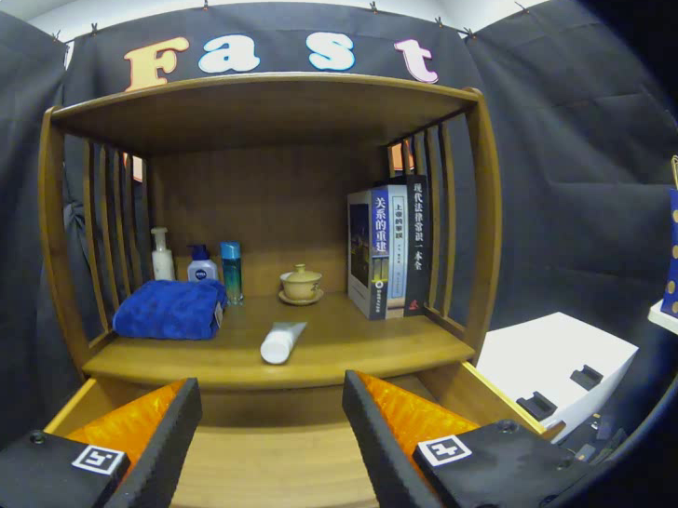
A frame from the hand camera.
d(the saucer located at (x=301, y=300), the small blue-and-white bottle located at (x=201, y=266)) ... 21.7 centimetres.
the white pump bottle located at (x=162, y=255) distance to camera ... 55.6 centimetres.
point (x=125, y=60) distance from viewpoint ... 83.1 centimetres.
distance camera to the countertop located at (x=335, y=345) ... 42.1 centimetres.
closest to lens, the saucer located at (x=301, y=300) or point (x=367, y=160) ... The saucer located at (x=301, y=300).
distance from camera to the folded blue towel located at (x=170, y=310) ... 41.0 centimetres.
